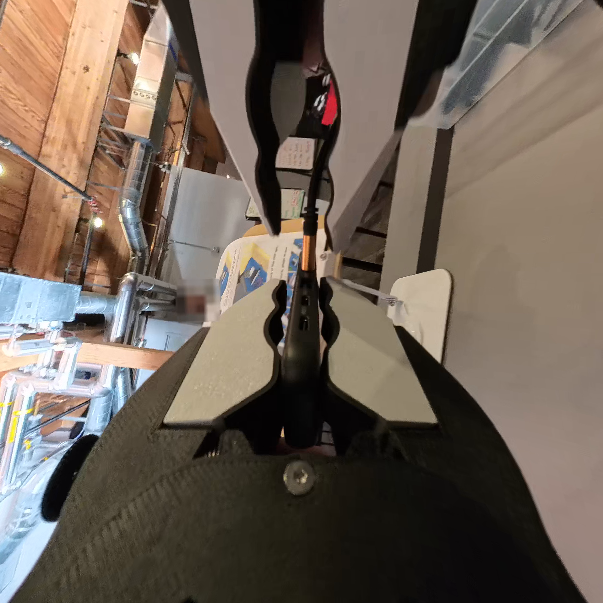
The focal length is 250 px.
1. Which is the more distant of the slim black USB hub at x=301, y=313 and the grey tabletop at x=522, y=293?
the grey tabletop
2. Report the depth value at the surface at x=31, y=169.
approximately 243.8 centimetres
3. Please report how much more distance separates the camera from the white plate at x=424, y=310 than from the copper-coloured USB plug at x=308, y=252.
approximately 26.8 centimetres
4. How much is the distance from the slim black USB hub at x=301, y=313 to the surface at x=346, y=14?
approximately 8.6 centimetres
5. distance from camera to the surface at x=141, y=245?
approximately 320.3 centimetres
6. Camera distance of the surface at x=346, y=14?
approximately 6.8 centimetres
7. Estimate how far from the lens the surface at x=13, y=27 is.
approximately 207.8 centimetres
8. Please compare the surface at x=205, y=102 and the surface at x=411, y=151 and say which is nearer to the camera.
the surface at x=205, y=102
